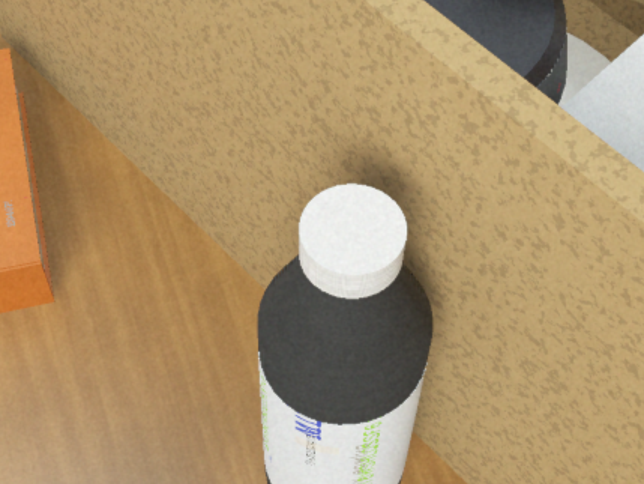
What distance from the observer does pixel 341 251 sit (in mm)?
315

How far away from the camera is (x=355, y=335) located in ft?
1.10

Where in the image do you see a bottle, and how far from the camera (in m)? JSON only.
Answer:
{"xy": [341, 361], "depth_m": 0.341}

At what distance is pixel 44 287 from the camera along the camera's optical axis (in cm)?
49.6

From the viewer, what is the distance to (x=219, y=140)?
44.8 centimetres

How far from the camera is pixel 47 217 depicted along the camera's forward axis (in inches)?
20.89

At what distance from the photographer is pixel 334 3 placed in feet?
1.05

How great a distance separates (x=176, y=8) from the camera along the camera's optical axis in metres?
0.41

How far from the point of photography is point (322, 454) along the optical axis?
15.26 inches

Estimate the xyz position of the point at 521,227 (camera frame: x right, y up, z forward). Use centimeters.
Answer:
(5.6, 0.4, 31.6)
